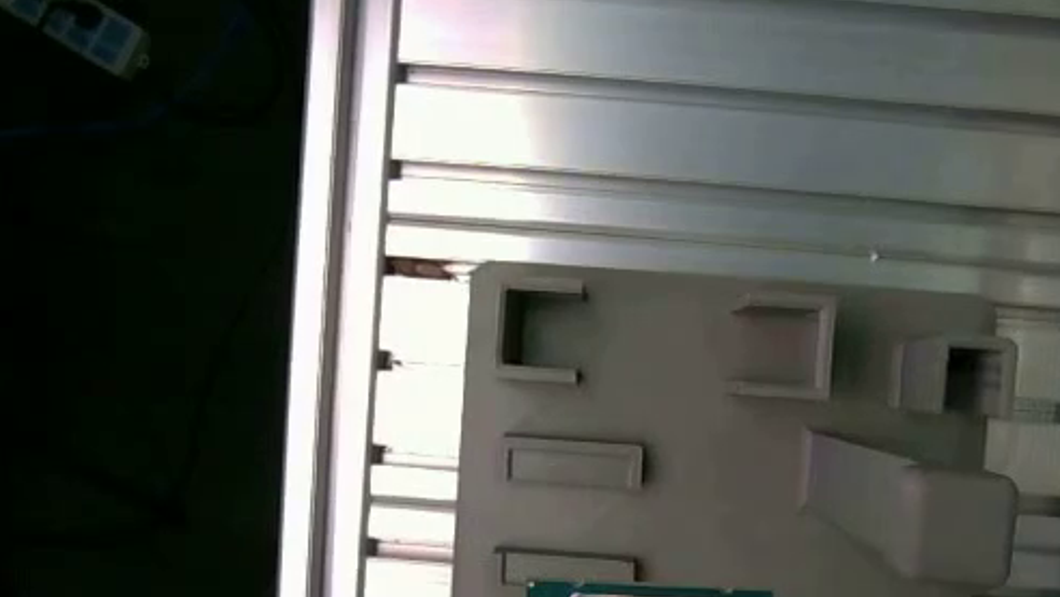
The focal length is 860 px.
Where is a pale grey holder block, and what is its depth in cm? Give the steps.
Location: (940, 524)
Opposite edges: (892, 564), (916, 462)
Size in the image = sqrt((916 - 892)^2 + (564 - 462)^2) = 105 px
Real size: about 2.7 cm
Distance from the camera = focal length * real size / size in the image = 860 * 2.7 / 105 = 22.1 cm
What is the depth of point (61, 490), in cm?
121.5
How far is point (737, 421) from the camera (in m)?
0.352
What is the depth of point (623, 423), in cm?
35.2
